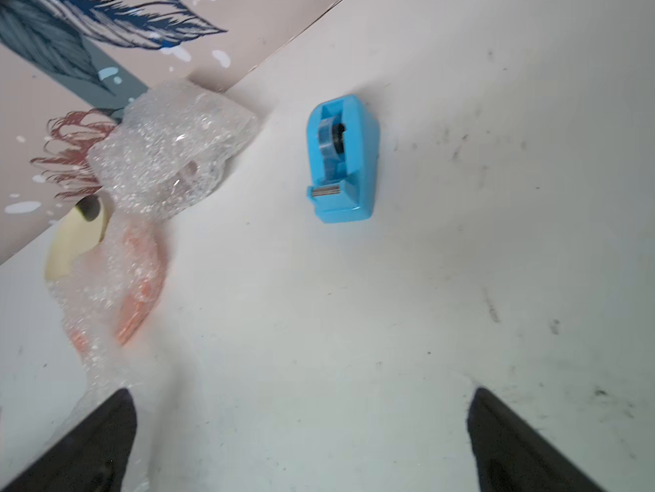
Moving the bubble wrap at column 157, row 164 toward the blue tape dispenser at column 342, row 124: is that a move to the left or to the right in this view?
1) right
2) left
1)
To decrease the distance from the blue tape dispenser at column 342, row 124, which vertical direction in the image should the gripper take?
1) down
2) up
2)
